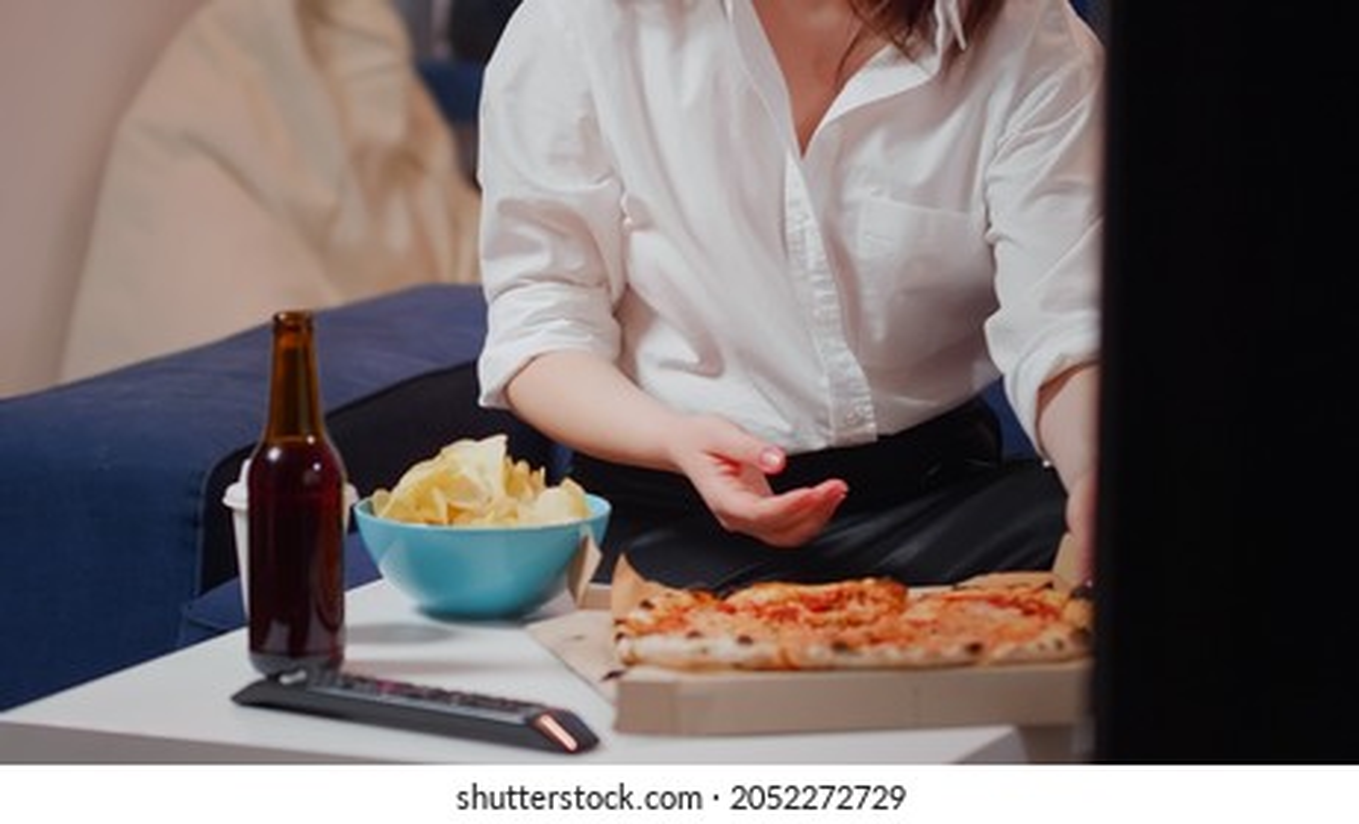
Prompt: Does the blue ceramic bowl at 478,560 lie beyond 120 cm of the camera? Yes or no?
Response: Yes.

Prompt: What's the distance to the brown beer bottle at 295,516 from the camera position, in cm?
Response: The camera is 224.5 cm from the brown beer bottle at 295,516.

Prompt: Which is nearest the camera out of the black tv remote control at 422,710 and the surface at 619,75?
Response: It looks like the black tv remote control at 422,710 is nearer.

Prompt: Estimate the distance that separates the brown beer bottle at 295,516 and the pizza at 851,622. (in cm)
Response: Somewhere around 35.5 cm.

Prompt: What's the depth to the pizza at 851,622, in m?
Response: Maybe 2.229 m.

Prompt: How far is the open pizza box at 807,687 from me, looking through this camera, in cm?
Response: Close to 213.8 cm.

